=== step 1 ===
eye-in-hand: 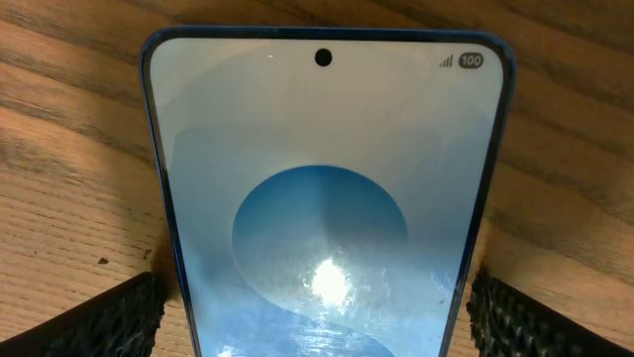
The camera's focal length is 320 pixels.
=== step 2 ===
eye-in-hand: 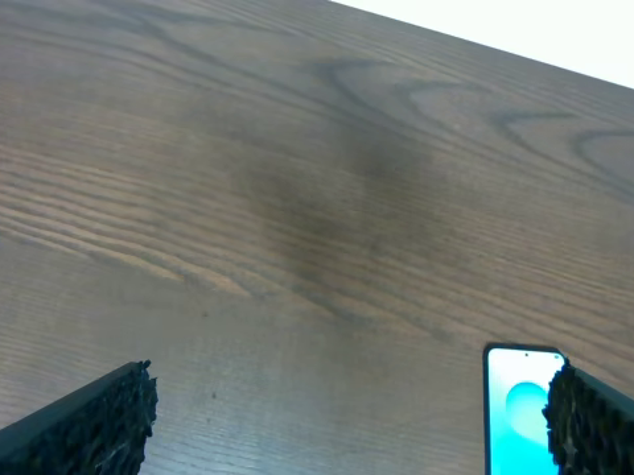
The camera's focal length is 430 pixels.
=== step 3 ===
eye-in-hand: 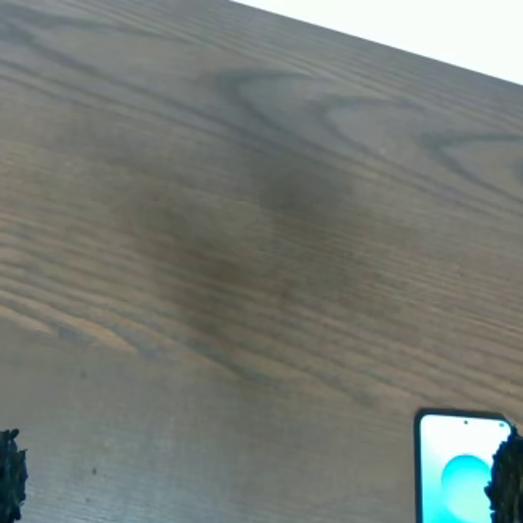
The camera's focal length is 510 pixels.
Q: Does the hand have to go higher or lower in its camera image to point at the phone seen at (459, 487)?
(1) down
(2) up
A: 1
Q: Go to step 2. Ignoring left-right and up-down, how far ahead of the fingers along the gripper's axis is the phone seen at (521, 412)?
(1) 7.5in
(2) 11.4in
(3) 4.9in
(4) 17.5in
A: 1
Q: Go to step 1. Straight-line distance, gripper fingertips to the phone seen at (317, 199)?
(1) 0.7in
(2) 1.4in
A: 2
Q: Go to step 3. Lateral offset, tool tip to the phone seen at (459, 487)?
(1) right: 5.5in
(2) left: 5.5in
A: 1
